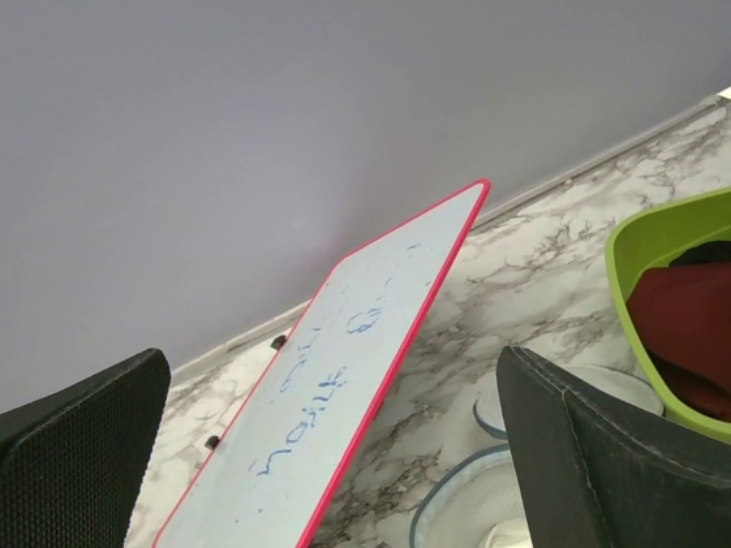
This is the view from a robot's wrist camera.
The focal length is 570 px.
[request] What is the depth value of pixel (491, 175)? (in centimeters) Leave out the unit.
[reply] 80
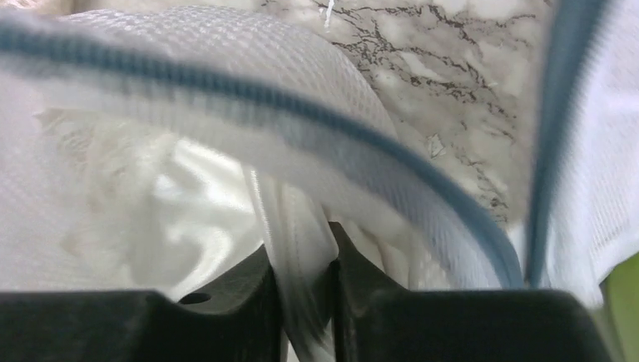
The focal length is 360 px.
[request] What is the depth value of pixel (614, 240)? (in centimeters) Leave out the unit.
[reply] 16
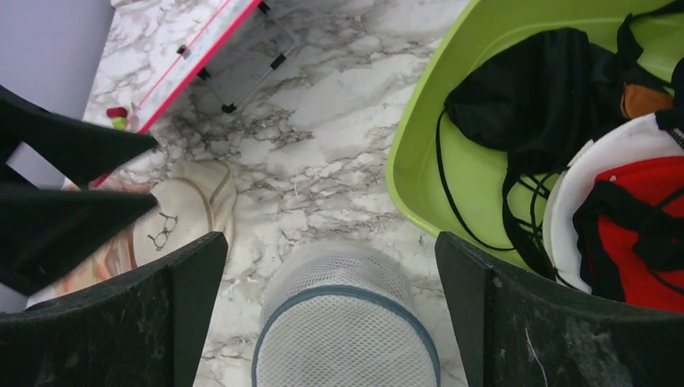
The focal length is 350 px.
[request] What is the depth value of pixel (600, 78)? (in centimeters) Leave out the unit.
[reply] 31
